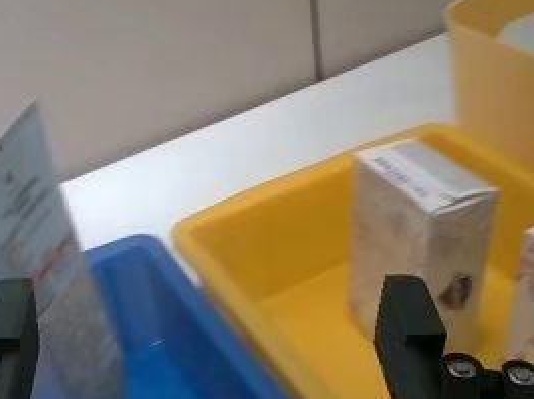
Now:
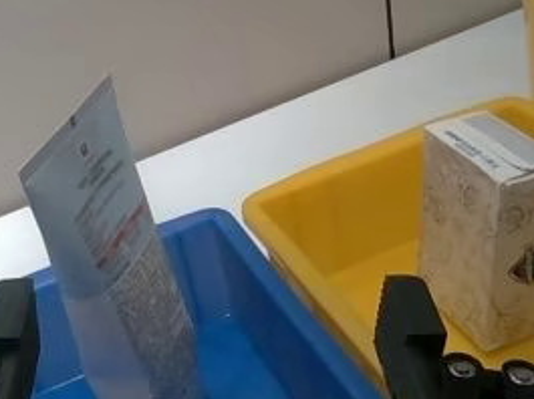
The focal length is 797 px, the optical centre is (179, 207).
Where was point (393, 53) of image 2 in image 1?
[320, 75]
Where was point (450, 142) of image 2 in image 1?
[379, 169]
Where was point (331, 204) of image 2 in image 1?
[261, 230]
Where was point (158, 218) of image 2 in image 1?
[85, 246]
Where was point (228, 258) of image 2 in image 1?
[158, 286]
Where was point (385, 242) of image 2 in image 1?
[312, 269]
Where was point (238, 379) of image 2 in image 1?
out of view
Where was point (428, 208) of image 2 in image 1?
[357, 235]
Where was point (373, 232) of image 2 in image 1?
[303, 258]
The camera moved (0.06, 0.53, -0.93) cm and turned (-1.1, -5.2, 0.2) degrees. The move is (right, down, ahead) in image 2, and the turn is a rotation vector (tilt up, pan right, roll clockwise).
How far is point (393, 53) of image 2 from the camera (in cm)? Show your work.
In image 1: (320, 75)
Lens distortion: small
Corrected for the turn = (320, 75) rotated by (1.1, 5.2, -0.2) degrees = (396, 56)
Parallax in x = 396 - 393 = 3 px, too small to triangulate
Depth by eye ~ 69.9 cm
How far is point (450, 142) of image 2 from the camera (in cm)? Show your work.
In image 1: (379, 169)
Lens distortion: small
Corrected for the turn = (379, 169) rotated by (1.1, 5.2, -0.2) degrees = (458, 152)
Parallax in y = 152 - 142 = 10 px
Pixels from centre = 152 - 207 = -55 px
Depth = (focal length * move down - pixels from centre * move ahead) / parallax = (797 * 0.53 - (-55) * (-0.93)) / 10 = (422.41 - 51.15) / 10 = 371.26 / 10 = 37.1 cm
